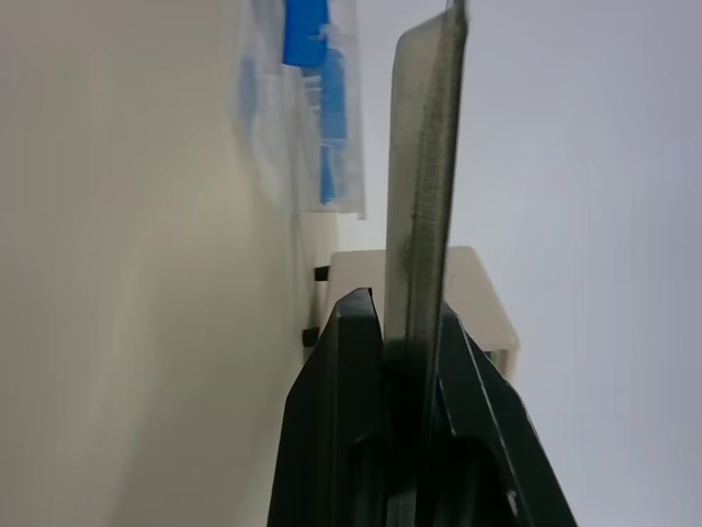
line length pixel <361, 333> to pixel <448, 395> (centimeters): 1.8
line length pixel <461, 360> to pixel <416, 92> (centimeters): 4.0
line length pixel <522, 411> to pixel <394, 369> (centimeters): 2.0
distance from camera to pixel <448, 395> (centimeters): 6.2
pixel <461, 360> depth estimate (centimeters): 6.8
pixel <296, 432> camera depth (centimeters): 6.1
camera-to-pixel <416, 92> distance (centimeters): 6.0
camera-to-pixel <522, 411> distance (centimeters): 6.4
